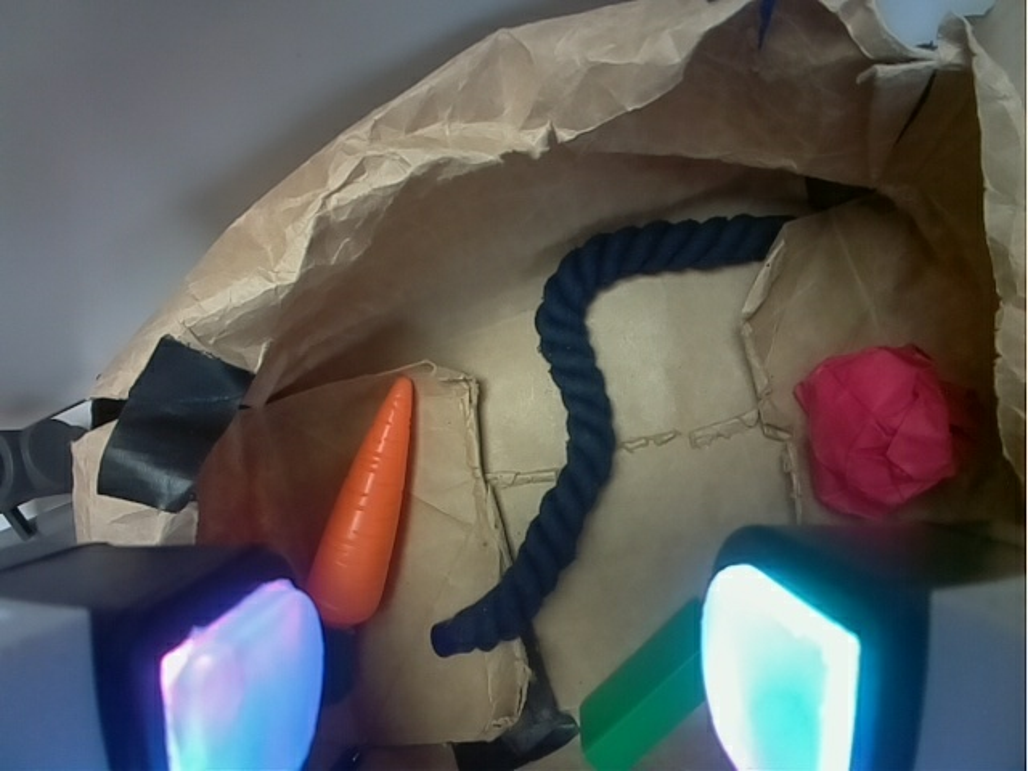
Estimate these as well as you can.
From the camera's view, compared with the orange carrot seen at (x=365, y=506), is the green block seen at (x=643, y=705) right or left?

right

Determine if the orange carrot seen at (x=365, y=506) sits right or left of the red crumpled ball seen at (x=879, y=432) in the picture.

left

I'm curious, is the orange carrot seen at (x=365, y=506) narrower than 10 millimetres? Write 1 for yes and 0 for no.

0

